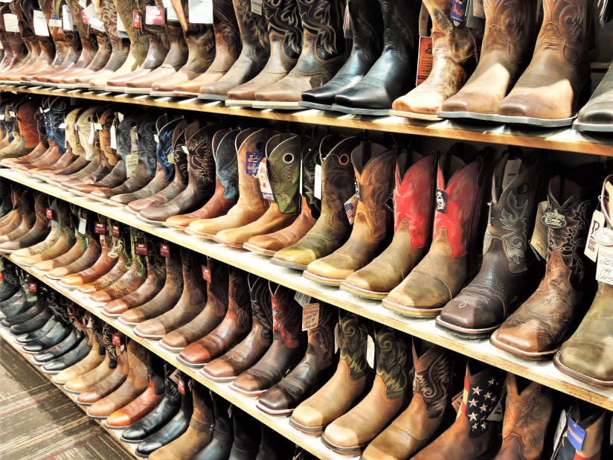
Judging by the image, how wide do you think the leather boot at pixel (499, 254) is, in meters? Approximately 0.10 m
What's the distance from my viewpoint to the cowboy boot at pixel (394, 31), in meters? Approximately 1.35 m
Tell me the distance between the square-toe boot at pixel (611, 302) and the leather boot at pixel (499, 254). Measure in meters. Approximately 0.22 m
